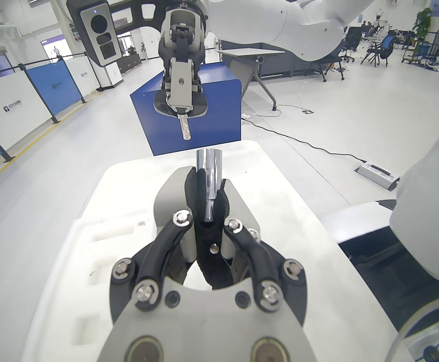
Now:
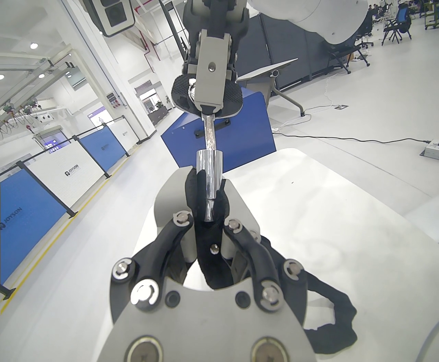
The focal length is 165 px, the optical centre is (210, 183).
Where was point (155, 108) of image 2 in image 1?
[126, 53]
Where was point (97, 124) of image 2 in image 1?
[51, 55]
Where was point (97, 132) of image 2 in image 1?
[49, 66]
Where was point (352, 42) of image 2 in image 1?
[336, 53]
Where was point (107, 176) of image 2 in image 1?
[55, 121]
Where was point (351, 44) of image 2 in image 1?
[334, 54]
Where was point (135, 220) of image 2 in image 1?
[85, 178]
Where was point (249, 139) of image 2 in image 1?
[219, 123]
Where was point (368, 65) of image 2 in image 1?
[343, 79]
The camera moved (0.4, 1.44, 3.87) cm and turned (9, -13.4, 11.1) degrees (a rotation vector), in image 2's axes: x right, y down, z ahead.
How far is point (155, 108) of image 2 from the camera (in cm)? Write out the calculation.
In image 1: (126, 53)
Lens distortion: too large to triangulate
Estimated depth ≈ 713.2 cm
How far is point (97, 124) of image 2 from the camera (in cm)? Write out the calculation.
In image 1: (51, 55)
Lens distortion: too large to triangulate
Estimated depth ≈ 534.0 cm
